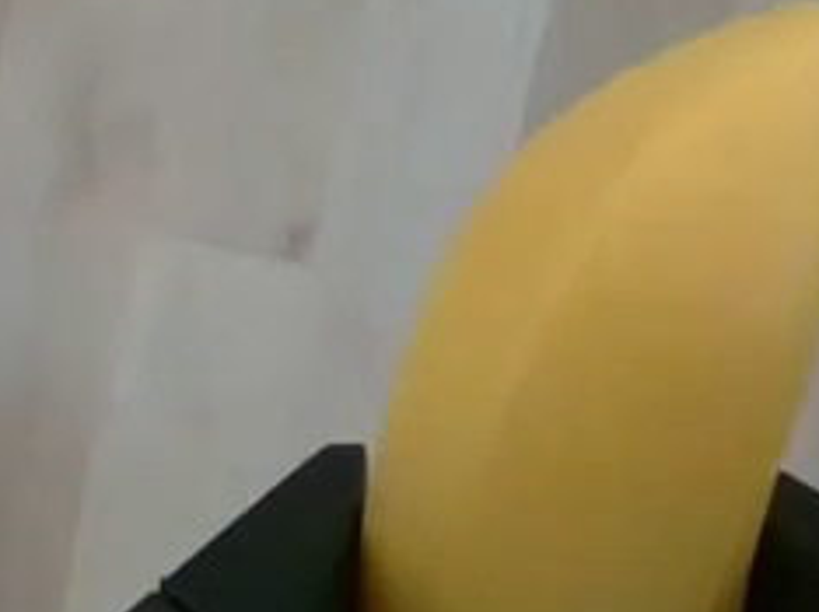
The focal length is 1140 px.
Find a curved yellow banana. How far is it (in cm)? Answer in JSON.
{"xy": [603, 372], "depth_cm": 7.3}
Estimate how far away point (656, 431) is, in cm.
7.4
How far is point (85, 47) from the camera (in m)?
0.293
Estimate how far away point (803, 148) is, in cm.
7.7
